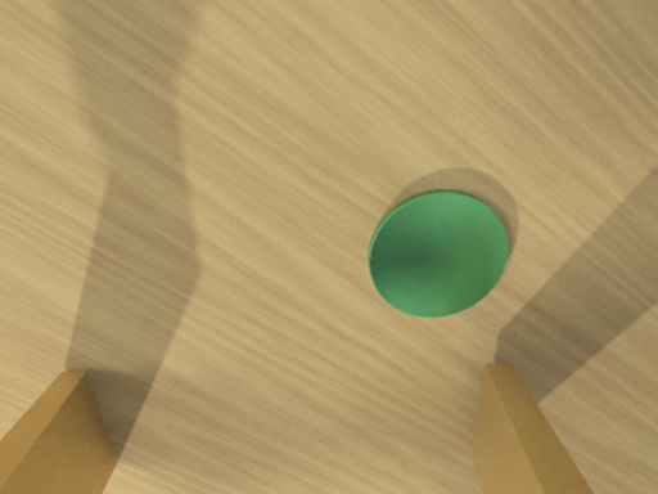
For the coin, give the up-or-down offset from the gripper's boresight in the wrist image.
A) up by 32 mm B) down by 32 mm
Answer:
A) up by 32 mm
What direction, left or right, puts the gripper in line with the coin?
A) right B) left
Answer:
A) right
